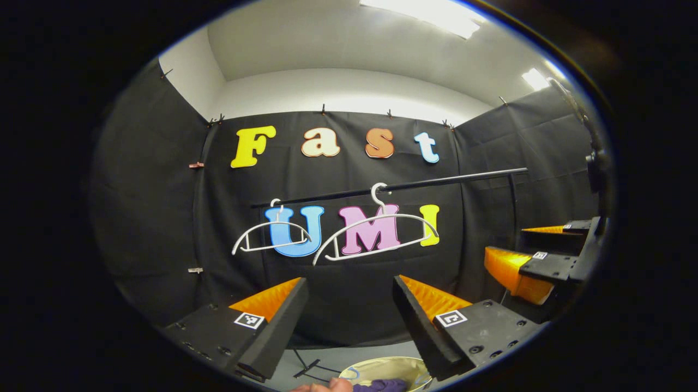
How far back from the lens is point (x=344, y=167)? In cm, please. 102.2
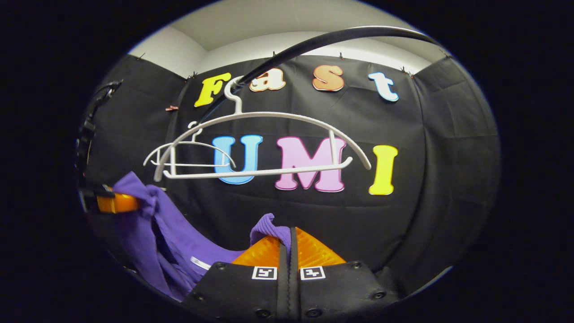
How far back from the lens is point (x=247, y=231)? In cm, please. 70.9
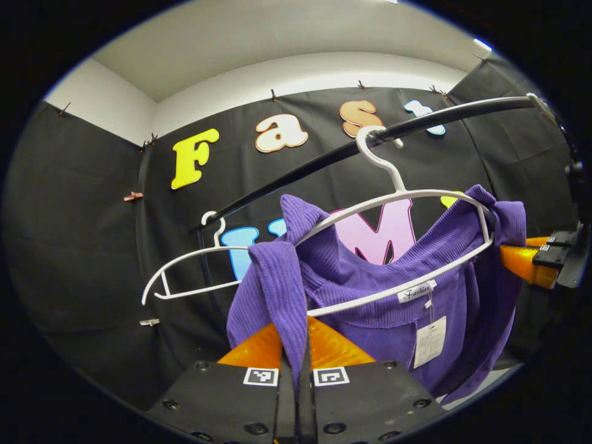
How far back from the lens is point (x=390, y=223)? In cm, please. 66.1
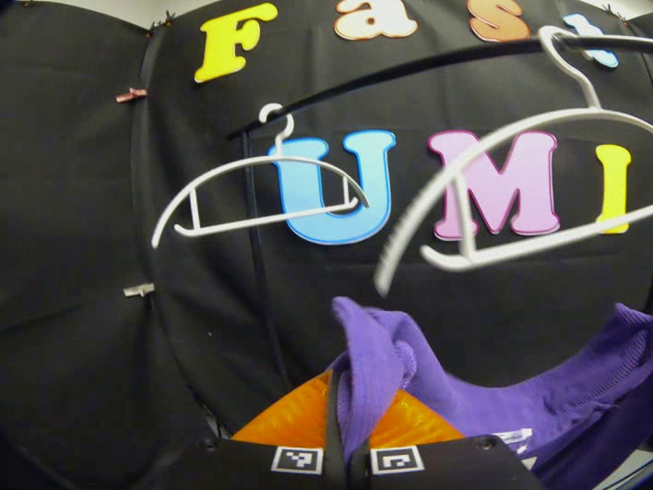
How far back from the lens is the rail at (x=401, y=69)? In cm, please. 21.4
